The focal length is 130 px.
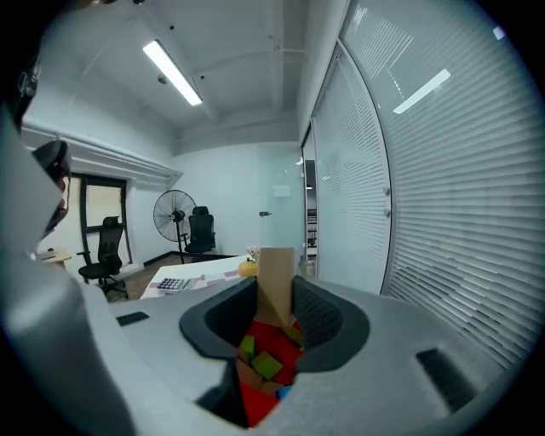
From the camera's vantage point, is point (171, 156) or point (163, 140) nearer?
point (163, 140)

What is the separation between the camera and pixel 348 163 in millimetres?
817

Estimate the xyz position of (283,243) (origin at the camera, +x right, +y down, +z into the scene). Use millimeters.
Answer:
(185, 571, 2493)

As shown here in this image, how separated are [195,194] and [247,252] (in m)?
1.73

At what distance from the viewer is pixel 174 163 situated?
259.0cm

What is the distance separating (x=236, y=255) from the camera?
2574 mm

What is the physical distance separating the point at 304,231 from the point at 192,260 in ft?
7.99

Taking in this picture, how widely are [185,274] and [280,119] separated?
3141 mm

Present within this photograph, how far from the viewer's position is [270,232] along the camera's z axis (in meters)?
2.49

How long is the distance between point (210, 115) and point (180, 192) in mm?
1860

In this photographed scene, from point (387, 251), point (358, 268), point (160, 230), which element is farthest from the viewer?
point (160, 230)

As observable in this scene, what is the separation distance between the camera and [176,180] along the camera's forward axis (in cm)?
260.4

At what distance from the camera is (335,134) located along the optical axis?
0.94 m

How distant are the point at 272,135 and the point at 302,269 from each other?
106.92 inches

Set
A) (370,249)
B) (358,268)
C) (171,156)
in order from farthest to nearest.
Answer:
1. (171,156)
2. (358,268)
3. (370,249)

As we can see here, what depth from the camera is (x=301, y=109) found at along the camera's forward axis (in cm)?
189.7

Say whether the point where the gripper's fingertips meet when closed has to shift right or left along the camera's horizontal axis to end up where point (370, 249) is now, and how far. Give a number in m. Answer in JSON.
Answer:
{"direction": "right", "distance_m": 0.550}

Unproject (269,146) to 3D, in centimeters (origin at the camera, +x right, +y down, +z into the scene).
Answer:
(-8.9, -141.0, 245.1)

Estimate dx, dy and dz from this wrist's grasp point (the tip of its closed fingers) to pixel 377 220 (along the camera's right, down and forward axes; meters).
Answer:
(0.544, -0.023, 0.449)

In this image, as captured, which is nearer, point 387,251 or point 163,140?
point 387,251

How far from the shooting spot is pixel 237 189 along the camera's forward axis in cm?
250.9

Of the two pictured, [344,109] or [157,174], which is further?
[157,174]

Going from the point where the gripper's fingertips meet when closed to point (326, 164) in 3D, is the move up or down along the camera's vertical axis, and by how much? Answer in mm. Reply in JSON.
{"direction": "up", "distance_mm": 570}

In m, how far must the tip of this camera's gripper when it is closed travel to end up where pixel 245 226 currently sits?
2.49

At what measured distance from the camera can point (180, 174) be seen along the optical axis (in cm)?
259.3

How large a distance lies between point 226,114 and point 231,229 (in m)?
2.73

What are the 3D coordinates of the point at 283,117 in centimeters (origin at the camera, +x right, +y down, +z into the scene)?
(22.7, -215.6, 245.7)
